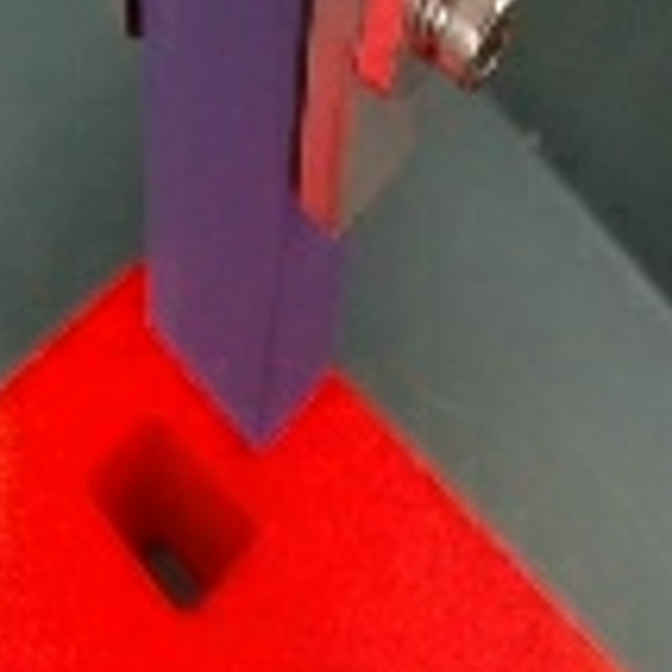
Query: What distance separates the spot at pixel [260, 536] from the camera? Answer in a sentence.
Result: Along the camera's viewing axis, the spot at pixel [260, 536] is 9 inches out.
Query: Along the viewing direction, how far away is the spot at pixel [172, 78]? Answer in a sentence.
Result: The spot at pixel [172, 78] lies at roughly 6 inches from the camera.
Query: Judging from the image, how far is the spot at pixel [260, 536] from the spot at pixel [574, 103]? Answer in a sentence.
Result: The 3D distance between the spot at pixel [260, 536] and the spot at pixel [574, 103] comes to 7 inches.
Query: depth from camera for the spot at pixel [329, 141]
Answer in a sentence.
Result: The spot at pixel [329, 141] has a depth from the camera of 5 inches.
Query: Determine the distance from the spot at pixel [3, 562] to the spot at pixel [254, 298]. Answer in a sentence.
Result: From the spot at pixel [3, 562] to the spot at pixel [254, 298] it is 3 inches.
Query: What's the spatial distance between the spot at pixel [9, 266] and the spot at pixel [172, 78]? Answer in a sentence.
Result: The real-world distance between the spot at pixel [9, 266] and the spot at pixel [172, 78] is approximately 7 inches.
